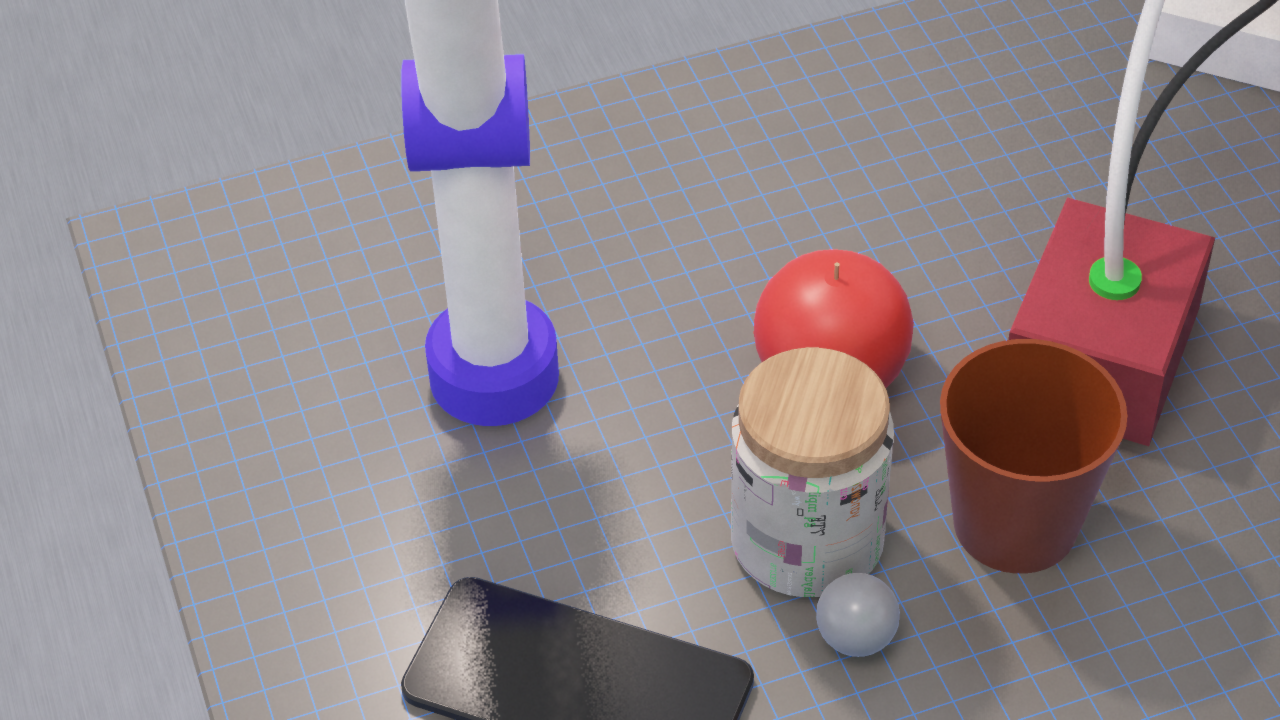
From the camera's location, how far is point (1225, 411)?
4.137ft

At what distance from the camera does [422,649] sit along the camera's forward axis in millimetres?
1165

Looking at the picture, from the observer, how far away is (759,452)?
44.11 inches

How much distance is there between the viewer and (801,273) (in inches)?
48.52

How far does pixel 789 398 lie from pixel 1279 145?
41.8 centimetres

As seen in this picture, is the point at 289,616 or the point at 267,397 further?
the point at 267,397

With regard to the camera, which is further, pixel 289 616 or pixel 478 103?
pixel 289 616

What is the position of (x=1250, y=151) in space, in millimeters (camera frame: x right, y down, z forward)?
(350, -119, 1387)

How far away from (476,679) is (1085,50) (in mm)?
564

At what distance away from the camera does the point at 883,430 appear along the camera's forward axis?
3.676 ft

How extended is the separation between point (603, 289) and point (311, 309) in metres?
0.16

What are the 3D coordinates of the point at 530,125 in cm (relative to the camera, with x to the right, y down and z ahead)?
(-6.4, -13.7, 141.4)

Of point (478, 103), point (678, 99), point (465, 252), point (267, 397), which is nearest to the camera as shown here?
point (478, 103)

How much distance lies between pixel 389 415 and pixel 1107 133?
45.1 centimetres

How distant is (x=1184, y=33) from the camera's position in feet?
4.64

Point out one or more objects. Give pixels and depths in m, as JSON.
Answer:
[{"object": "ball", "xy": [857, 614], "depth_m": 1.138}, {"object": "cup", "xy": [1030, 434], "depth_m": 1.212}]

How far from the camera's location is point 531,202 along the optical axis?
1.37 m

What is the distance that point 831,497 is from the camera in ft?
3.69
